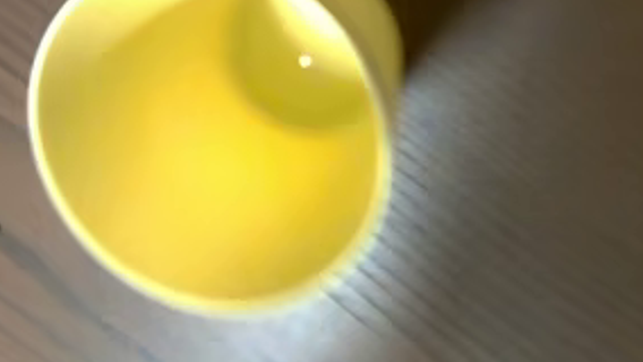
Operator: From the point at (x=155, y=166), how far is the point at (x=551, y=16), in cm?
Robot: I get 12 centimetres.
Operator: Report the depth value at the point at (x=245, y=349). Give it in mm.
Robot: It's about 278 millimetres away.
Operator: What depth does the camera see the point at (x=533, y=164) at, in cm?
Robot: It's 22 centimetres away.
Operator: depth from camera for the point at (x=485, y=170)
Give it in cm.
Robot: It's 23 centimetres away.
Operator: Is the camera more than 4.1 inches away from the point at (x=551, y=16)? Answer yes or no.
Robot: Yes
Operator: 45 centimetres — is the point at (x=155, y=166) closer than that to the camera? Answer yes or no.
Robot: Yes
